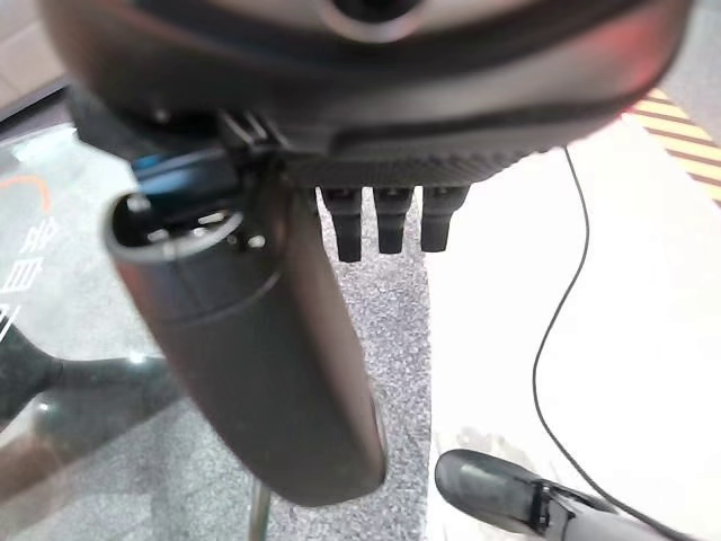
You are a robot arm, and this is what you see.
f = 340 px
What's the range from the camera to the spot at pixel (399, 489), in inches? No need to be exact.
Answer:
16 inches
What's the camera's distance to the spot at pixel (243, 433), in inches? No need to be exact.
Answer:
3 inches
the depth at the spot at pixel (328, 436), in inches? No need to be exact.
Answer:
3 inches
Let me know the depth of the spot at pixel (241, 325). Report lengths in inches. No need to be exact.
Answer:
2 inches
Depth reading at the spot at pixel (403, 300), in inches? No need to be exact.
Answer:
19 inches
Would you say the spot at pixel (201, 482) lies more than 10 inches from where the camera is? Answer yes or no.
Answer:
yes
